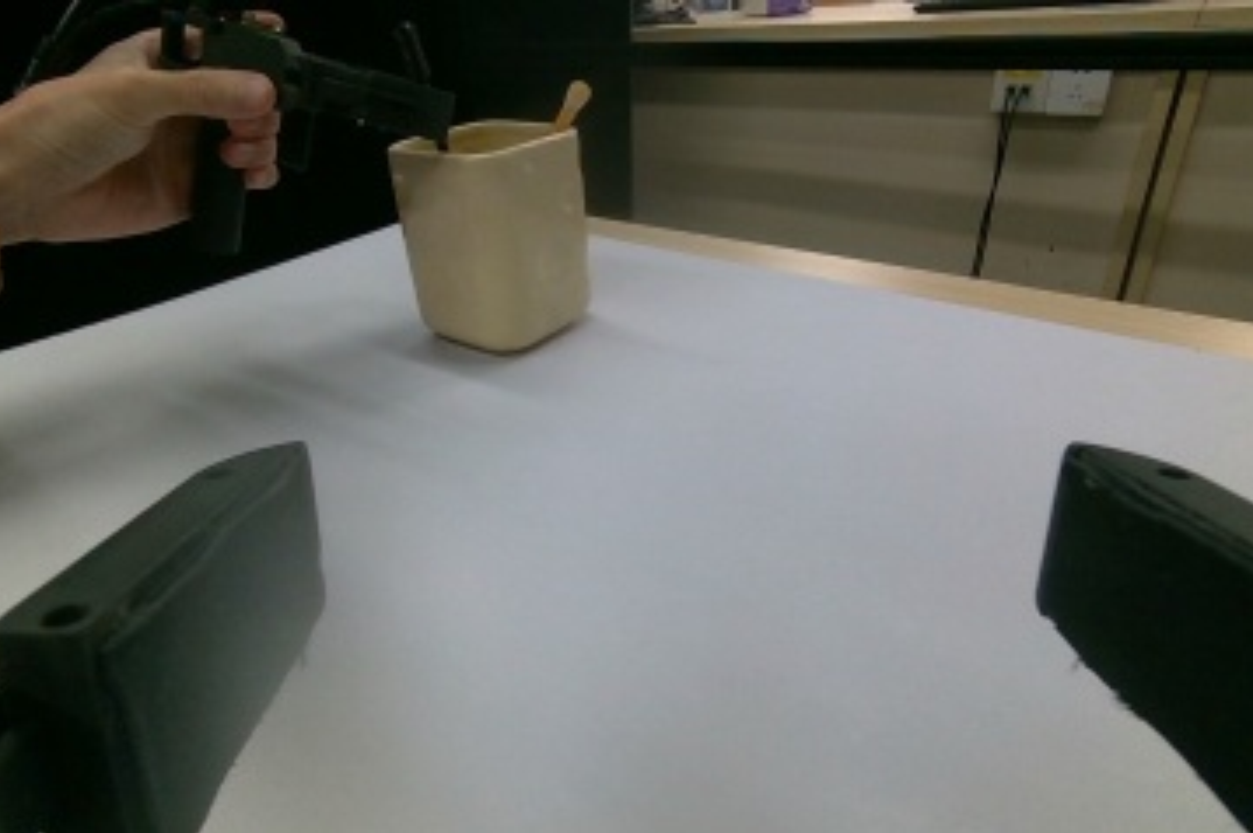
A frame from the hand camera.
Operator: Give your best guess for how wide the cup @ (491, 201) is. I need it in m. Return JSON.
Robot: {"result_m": 0.100}
